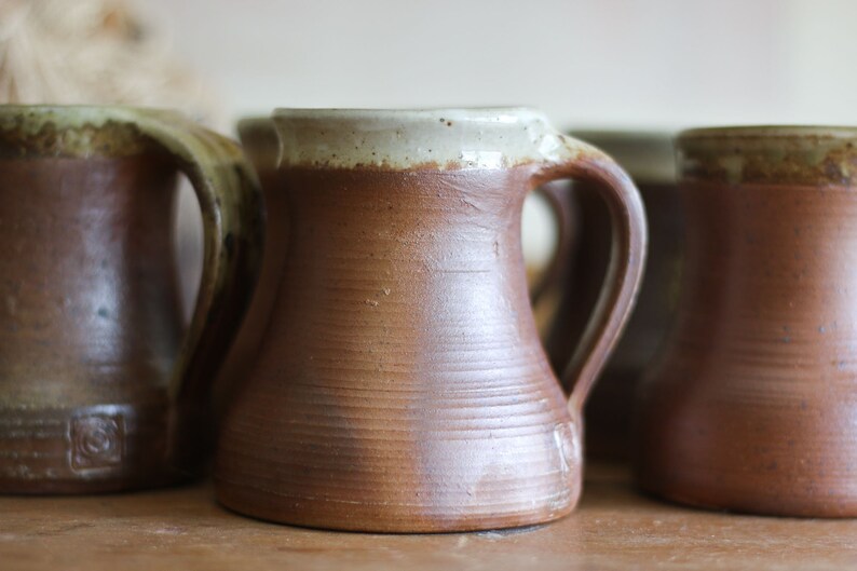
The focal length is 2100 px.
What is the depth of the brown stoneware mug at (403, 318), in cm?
54.2
